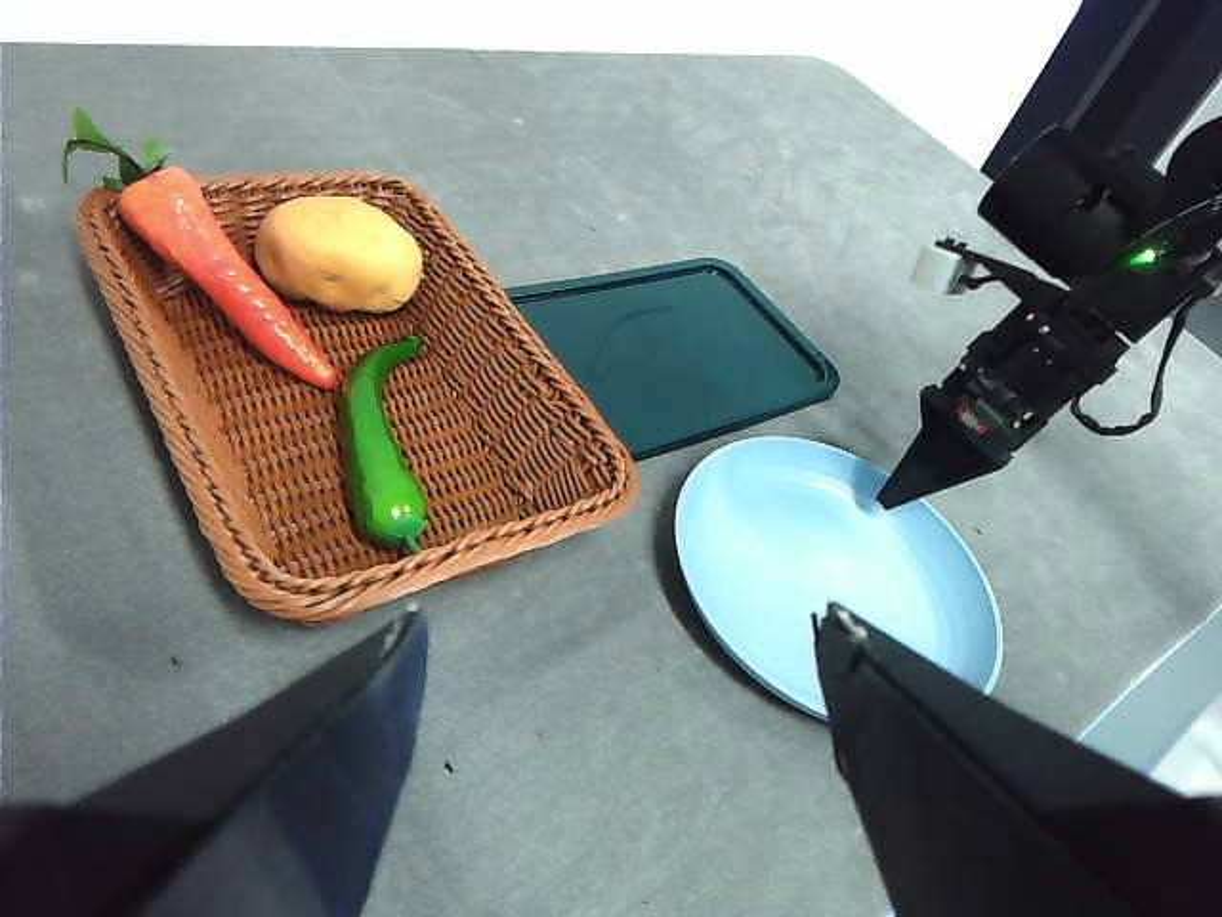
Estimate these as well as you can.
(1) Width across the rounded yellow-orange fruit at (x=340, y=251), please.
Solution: The estimated width of the rounded yellow-orange fruit at (x=340, y=251) is 0.091 m.
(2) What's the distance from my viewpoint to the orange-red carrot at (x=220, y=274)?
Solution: The range from the camera to the orange-red carrot at (x=220, y=274) is 0.452 m.
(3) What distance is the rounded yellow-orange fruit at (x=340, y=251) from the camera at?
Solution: From the lens, the rounded yellow-orange fruit at (x=340, y=251) is about 0.485 m away.
